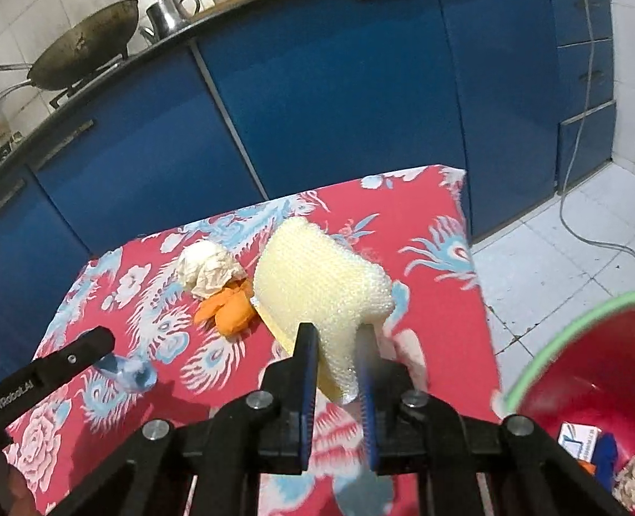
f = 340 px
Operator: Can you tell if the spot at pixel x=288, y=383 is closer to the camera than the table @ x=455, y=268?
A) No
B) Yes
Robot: B)
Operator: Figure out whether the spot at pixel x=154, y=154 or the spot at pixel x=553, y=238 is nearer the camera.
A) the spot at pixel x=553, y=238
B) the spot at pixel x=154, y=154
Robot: B)
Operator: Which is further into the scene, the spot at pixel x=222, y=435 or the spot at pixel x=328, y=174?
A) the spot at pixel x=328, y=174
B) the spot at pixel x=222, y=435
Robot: A)
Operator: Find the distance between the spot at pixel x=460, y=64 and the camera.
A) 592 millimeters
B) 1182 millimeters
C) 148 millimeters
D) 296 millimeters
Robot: A)
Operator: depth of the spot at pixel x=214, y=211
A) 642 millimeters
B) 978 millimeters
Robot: A)
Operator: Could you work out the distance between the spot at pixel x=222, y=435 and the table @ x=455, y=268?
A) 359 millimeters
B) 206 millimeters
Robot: B)
